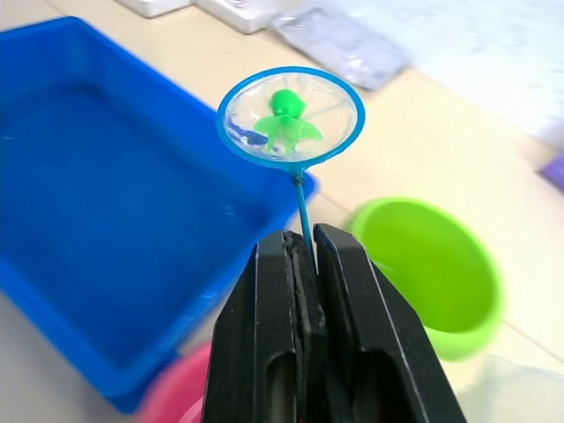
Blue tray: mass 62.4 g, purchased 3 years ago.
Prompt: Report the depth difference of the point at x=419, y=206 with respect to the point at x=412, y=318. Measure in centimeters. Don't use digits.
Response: twenty centimetres

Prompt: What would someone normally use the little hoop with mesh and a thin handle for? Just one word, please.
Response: Catching

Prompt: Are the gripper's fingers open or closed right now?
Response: The gripper is closed around the thin blue handle.

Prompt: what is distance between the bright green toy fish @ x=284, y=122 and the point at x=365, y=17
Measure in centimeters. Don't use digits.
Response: sixty centimetres

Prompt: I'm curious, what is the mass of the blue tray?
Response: The blue tray has a mass of 62.4 g.

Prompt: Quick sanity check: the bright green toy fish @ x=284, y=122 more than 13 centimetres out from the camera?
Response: yes

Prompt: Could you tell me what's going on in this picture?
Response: A black gripper holds a small blue-rimmed net with a bright green toy in it, above a pale surface with a blue tray, a lime green container and a pink object.

